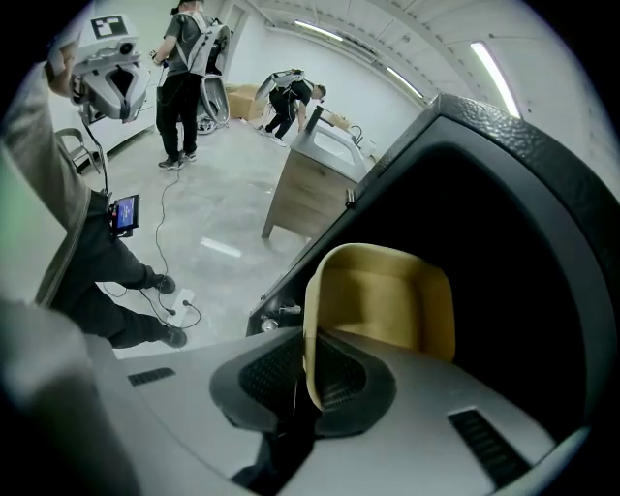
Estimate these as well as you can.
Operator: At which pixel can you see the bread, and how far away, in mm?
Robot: The camera can't see the bread from here.
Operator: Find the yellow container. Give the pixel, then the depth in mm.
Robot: (387, 300), 133mm
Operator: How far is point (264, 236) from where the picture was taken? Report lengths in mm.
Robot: 1186mm.
